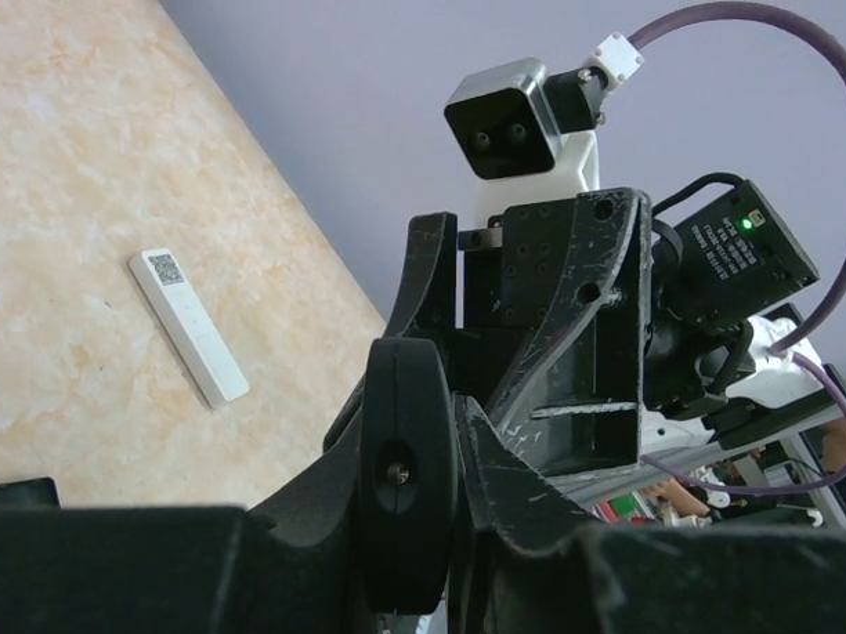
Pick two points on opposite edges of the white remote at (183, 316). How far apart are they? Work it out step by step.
Physical span ~ 14.9 cm
Edge pixels: (145, 250), (232, 399)
Apparent span = sqrt((232 - 145)**2 + (399 - 250)**2) = 173 px
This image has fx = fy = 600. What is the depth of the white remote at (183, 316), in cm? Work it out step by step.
Distance = focal length * physical span / apparent span = 600 * 14.9 / 173 = 51.7 cm
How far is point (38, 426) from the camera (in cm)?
39.1
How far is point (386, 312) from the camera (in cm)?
90.3
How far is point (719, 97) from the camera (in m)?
0.693
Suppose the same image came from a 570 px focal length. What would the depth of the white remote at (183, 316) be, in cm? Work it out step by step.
Distance = focal length * physical span / apparent span = 570 * 14.9 / 173 = 49.1 cm
